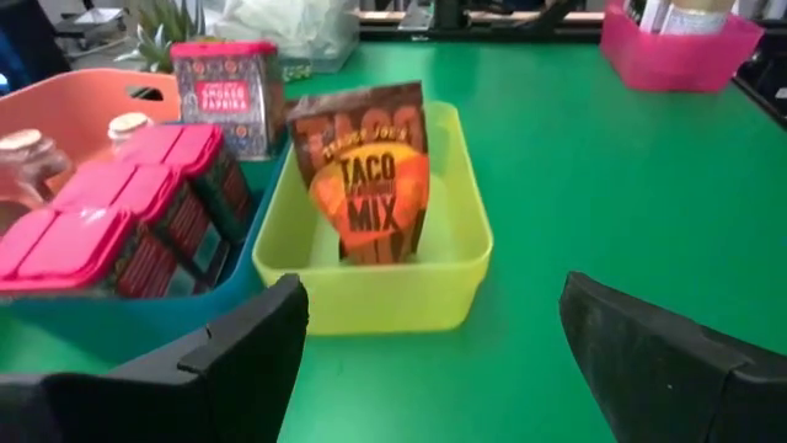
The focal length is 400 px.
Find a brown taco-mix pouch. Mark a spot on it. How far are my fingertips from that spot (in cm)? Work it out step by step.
Where the fingertips would meet: pixel (434, 295), depth ≈ 11.0 cm
Brown taco-mix pouch: pixel (370, 174), depth ≈ 24.5 cm
Forward = object depth − fingertip depth = 24.5 − 11.0 = 13.5 cm
Right of the fingertips ≈ -2.6 cm
Down from the fingertips ≈ -5.1 cm
Total distance = √(forward² + right² + down²) = √(13.5² + (-2.6)² + (-5.1)²) = 14.7 cm
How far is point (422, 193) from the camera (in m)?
0.255
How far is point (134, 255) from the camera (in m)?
0.198
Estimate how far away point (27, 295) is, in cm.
18.1
